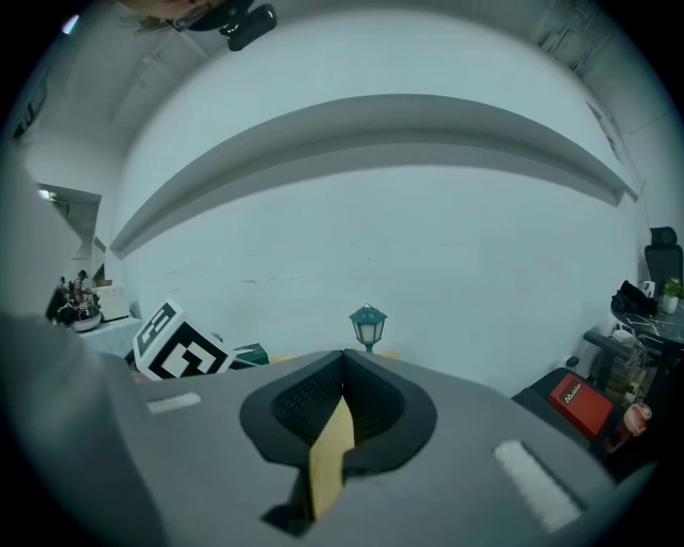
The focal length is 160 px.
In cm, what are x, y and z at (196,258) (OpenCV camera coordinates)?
(-70.2, -6.2, 61.5)

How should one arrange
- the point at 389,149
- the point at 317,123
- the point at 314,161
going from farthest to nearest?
the point at 314,161 → the point at 389,149 → the point at 317,123

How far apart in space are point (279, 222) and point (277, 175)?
18.9 centimetres

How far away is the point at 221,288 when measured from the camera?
23.16 inches

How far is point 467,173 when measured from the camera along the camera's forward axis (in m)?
0.427

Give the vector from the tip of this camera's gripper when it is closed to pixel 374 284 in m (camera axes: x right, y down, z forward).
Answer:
(0.103, -0.011, 0.383)

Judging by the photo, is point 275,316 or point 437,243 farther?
point 275,316

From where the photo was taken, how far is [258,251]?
552 mm

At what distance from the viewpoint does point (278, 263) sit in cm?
54.0

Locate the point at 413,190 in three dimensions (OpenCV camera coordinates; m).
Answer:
(0.222, -0.256, 0.462)

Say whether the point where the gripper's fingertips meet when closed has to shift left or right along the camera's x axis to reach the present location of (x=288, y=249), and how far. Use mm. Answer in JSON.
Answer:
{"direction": "left", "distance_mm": 181}

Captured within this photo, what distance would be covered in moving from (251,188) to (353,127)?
440 mm

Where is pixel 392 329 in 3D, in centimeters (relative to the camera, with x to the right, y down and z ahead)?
(15.7, 18.6, 48.4)

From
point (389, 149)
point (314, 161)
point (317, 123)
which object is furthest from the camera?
point (314, 161)

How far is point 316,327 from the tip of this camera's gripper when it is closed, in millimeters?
446

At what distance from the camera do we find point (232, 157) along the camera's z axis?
0.485 meters

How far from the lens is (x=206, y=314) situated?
24.08 inches

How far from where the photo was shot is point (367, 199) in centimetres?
48.6

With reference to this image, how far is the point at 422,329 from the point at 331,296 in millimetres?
310

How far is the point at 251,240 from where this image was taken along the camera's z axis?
0.556 metres

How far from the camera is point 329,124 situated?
42.1 centimetres

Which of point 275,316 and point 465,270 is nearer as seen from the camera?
point 465,270

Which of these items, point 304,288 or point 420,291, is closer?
point 420,291

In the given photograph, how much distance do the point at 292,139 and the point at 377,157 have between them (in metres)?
0.309

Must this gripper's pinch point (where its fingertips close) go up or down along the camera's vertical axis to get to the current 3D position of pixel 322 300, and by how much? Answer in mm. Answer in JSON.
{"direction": "down", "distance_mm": 44}

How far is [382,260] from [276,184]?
1.536ft

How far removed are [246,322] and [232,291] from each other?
0.137m
